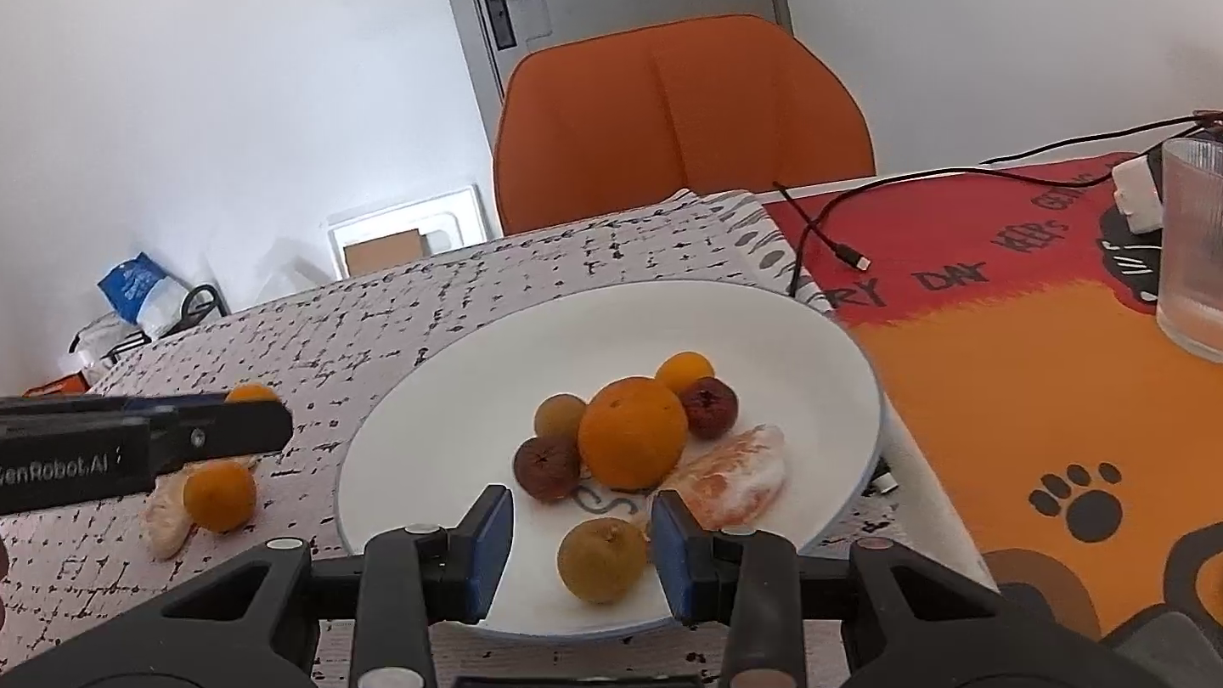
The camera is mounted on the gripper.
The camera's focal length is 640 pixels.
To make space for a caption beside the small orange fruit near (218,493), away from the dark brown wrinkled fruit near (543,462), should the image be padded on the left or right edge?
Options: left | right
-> left
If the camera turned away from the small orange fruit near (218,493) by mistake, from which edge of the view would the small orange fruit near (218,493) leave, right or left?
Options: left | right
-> left
